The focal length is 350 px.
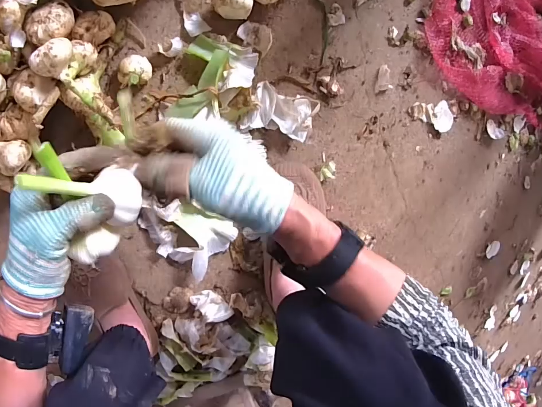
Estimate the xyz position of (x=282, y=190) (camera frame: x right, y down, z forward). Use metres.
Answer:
(0.008, -0.010, 0.267)

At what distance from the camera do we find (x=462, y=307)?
68.9 cm

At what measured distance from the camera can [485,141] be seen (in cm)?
55.4

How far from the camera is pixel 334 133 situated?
479 mm

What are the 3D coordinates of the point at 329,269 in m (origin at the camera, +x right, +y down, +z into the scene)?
(0.048, 0.052, 0.282)

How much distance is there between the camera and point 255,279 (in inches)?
20.29

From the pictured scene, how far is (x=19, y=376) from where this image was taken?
0.711ft

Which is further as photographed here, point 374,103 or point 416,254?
point 416,254

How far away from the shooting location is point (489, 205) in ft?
2.00

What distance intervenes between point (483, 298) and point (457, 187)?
0.33 metres

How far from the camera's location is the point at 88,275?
42.0 cm

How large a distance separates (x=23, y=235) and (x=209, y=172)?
149 mm

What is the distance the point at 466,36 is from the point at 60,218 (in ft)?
2.04

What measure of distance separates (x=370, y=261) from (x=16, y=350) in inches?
12.02

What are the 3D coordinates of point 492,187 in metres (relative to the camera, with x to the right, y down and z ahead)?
(0.444, -0.031, 0.595)

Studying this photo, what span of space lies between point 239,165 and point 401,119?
34.7 centimetres

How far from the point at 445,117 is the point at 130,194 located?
48.5cm

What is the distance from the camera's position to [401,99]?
0.49 m

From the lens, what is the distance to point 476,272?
65.8 centimetres
